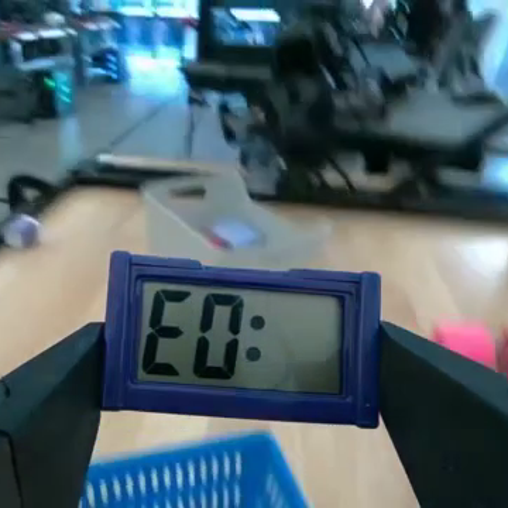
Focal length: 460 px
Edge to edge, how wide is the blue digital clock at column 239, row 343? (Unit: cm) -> 3.2
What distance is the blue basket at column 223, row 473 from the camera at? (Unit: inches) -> 10.6
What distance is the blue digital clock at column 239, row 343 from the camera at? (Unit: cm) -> 10.1
